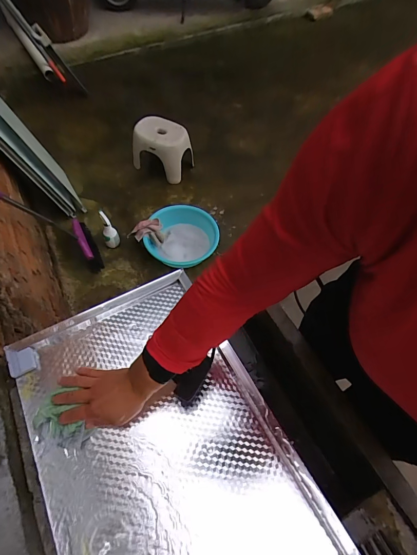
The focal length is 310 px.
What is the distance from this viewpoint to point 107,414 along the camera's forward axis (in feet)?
1.57

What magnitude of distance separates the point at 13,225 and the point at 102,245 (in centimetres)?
58.1

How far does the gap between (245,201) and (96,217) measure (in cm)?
86.8

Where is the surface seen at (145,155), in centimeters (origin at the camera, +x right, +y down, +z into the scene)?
(-35.5, -69.1, 177.0)

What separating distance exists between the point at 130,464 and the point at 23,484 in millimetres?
154

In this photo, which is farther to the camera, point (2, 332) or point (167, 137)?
point (167, 137)

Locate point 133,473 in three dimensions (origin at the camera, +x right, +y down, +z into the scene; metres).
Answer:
(-0.116, 0.304, 0.487)

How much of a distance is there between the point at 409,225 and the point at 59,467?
22.21 inches

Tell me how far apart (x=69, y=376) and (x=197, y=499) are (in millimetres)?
421

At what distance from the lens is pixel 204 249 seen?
5.435ft

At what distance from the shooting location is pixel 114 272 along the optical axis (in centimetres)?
157.7

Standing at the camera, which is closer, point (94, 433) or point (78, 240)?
point (94, 433)

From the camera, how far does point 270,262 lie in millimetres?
309

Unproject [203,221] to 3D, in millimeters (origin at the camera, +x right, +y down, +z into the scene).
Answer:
(-26, -298, 1664)

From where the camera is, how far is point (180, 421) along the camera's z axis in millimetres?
796

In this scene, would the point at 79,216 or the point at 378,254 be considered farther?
the point at 79,216

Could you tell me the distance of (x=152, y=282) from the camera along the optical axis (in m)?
0.64

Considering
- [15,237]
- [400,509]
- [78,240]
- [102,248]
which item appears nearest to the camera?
[400,509]

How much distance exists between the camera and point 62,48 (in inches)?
75.55

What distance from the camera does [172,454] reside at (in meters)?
0.76

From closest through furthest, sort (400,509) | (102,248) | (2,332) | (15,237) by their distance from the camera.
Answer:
(400,509) → (2,332) → (15,237) → (102,248)

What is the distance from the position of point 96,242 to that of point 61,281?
0.27 meters

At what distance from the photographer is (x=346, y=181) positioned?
0.20m
